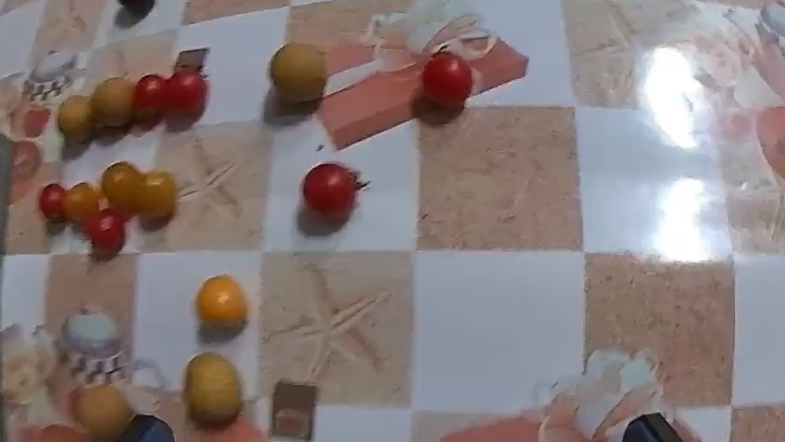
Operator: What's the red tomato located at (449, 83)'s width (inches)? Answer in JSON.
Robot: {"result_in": 0.8}
